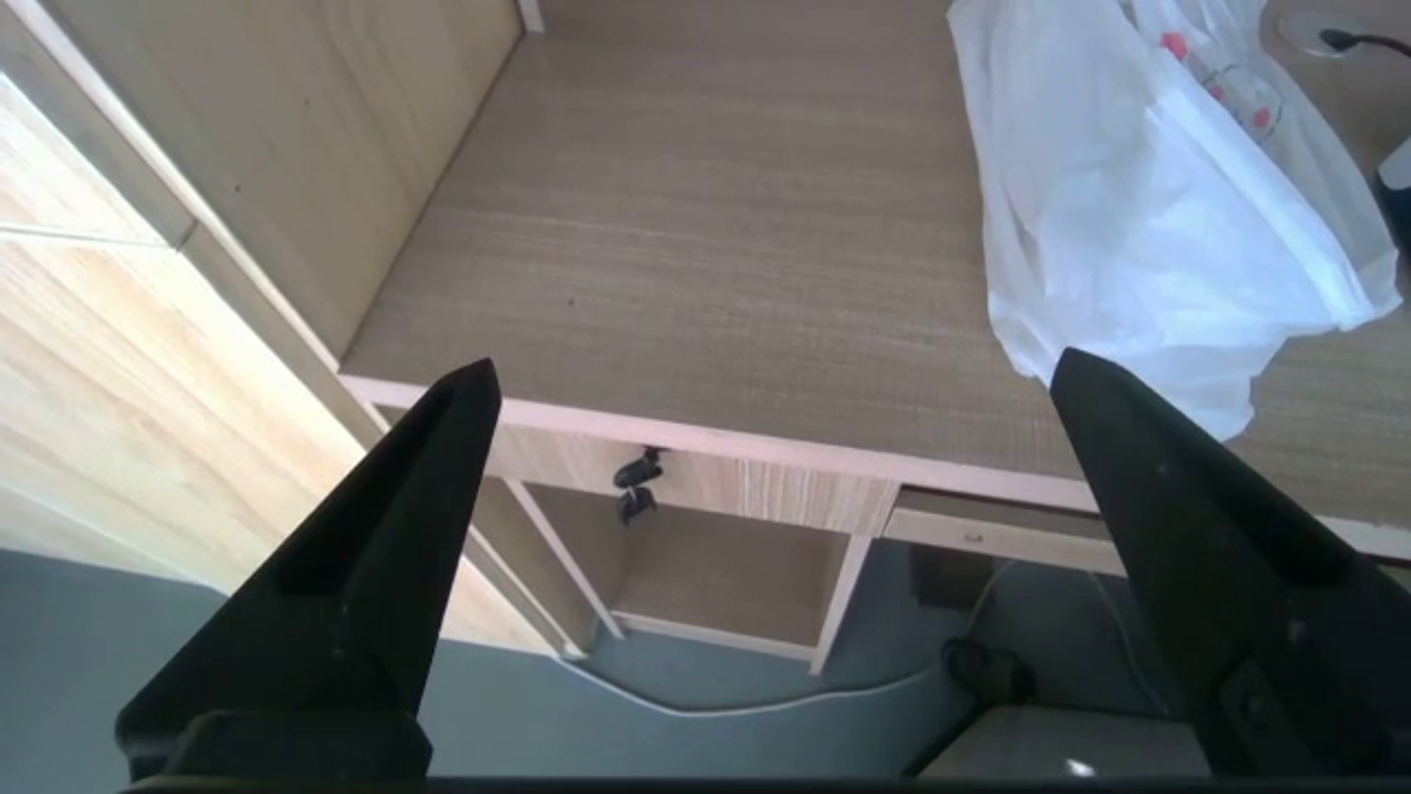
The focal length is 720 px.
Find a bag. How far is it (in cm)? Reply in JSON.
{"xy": [1167, 199], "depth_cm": 27.2}
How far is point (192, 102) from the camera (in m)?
0.285
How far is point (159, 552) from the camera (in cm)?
80.3
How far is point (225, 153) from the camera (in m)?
0.305
